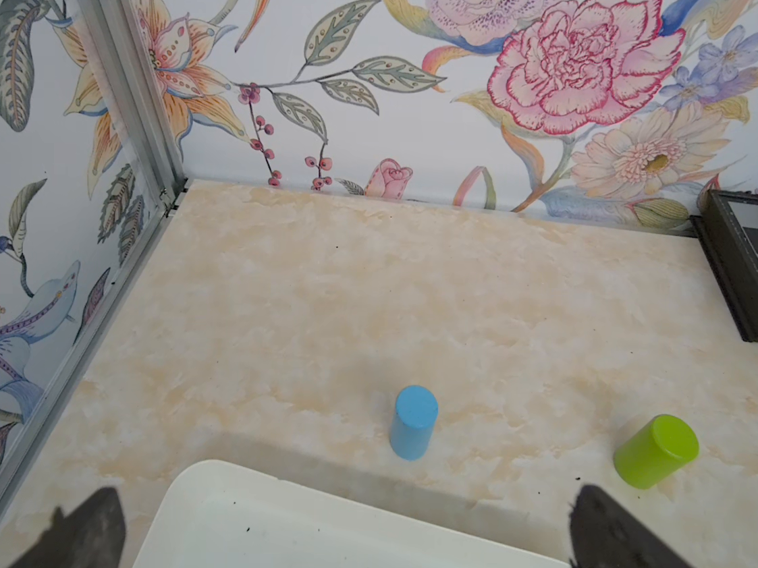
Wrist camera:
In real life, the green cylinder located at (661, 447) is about 0.060 metres long.
